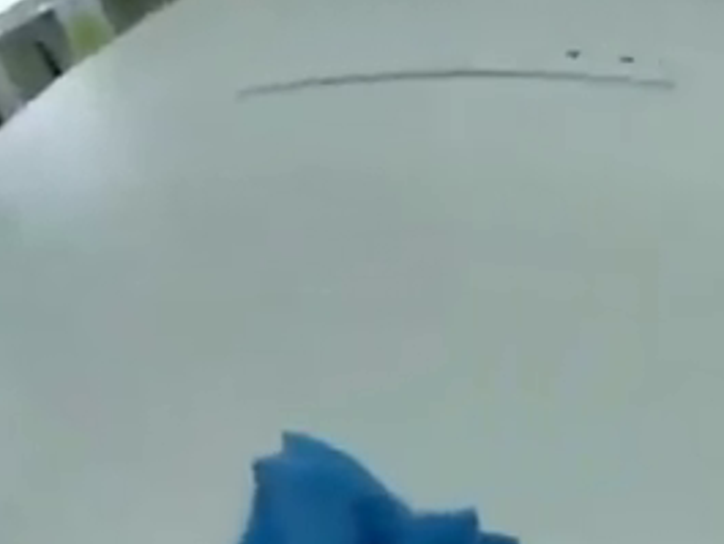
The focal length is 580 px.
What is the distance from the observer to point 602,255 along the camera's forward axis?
202mm

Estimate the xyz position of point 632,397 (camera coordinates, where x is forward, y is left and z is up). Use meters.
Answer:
(0.155, -0.081, -0.033)

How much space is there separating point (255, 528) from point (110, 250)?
0.715ft

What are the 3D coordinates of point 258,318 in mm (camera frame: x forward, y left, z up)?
(218, 39, -17)

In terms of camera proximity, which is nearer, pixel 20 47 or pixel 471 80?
pixel 471 80

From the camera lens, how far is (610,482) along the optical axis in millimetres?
137

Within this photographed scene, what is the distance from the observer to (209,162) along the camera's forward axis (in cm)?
33.5

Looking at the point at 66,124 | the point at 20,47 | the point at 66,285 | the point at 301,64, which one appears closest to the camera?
the point at 66,285

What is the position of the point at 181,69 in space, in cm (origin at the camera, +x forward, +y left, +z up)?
(52.6, 16.7, 20.6)

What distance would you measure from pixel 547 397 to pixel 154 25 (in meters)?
0.835

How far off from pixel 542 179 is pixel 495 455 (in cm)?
13.8

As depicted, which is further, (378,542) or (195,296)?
(195,296)

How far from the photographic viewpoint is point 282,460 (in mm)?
131

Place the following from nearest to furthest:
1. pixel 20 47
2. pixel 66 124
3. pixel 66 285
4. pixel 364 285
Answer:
pixel 364 285
pixel 66 285
pixel 66 124
pixel 20 47

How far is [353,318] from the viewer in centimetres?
20.6

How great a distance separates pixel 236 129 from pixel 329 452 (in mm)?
274

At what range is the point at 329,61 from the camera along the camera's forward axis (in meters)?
0.417

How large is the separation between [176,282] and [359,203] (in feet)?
0.291

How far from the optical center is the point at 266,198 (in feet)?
0.932

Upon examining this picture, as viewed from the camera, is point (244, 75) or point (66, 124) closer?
point (244, 75)

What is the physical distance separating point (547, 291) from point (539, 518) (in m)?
0.084

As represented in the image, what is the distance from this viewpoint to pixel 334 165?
0.292m

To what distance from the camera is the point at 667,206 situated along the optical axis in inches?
8.51
